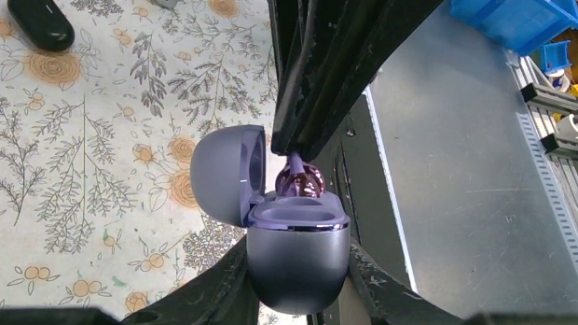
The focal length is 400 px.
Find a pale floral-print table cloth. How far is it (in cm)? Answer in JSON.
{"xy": [60, 221], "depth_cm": 32.7}
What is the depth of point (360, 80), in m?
0.114
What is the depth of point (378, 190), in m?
0.493
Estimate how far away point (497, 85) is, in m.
0.738
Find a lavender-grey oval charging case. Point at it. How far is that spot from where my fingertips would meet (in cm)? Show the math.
Where the fingertips would meet: at (299, 244), depth ≈ 14.9 cm
Lavender-grey oval charging case: at (298, 226), depth ≈ 9.5 cm
Forward = object depth - fingertip depth = 9.5 - 14.9 = -5.4 cm
Right of the fingertips ≈ 0.1 cm
Down from the fingertips ≈ -1.1 cm
Straight-line distance = √(forward² + right² + down²) = √((-5.4)² + 0.1² + (-1.1)²) = 5.5 cm
